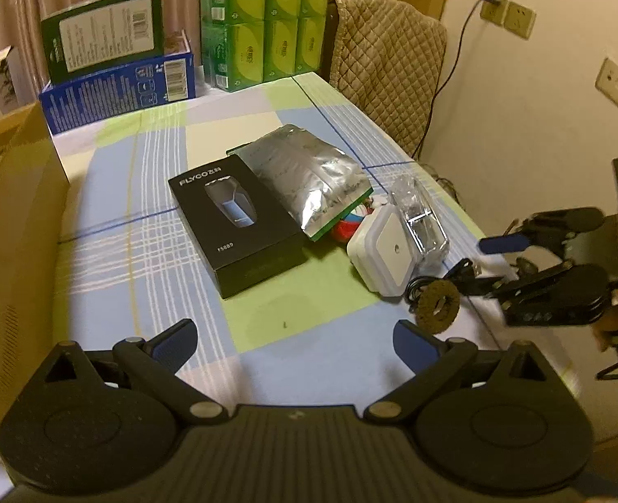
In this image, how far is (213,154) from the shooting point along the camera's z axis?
0.369 metres

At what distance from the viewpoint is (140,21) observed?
0.308m

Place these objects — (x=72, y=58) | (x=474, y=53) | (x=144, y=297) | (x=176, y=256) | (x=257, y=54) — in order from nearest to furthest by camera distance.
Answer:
1. (x=144, y=297)
2. (x=176, y=256)
3. (x=72, y=58)
4. (x=257, y=54)
5. (x=474, y=53)

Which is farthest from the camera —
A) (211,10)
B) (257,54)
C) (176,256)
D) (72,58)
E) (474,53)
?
(474,53)

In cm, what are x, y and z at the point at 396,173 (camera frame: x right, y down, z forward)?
(11.8, -10.5, 39.2)

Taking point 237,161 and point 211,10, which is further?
point 211,10

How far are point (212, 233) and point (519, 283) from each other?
24.2 cm

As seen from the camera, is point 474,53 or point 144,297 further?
point 474,53

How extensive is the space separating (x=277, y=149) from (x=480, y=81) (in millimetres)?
749

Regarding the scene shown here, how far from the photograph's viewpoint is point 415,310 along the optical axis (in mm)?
249

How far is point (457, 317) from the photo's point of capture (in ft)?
0.861

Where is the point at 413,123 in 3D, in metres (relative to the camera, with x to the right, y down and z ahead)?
(0.337, -0.404, 0.876)

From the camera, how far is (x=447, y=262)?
11.98 inches

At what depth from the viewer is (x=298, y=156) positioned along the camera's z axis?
28.7 cm

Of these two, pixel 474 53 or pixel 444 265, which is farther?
pixel 474 53

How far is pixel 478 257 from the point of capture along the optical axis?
31.6 cm

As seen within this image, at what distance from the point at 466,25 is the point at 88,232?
1010 millimetres

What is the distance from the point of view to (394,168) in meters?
0.400

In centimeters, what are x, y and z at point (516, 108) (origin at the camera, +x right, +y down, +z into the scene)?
(55.8, -37.6, 61.0)

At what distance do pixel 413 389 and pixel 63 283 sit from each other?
0.310m

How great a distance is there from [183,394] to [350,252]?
0.192 m

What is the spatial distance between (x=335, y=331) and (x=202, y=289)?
11.9 centimetres

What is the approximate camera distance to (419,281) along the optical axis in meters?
0.252
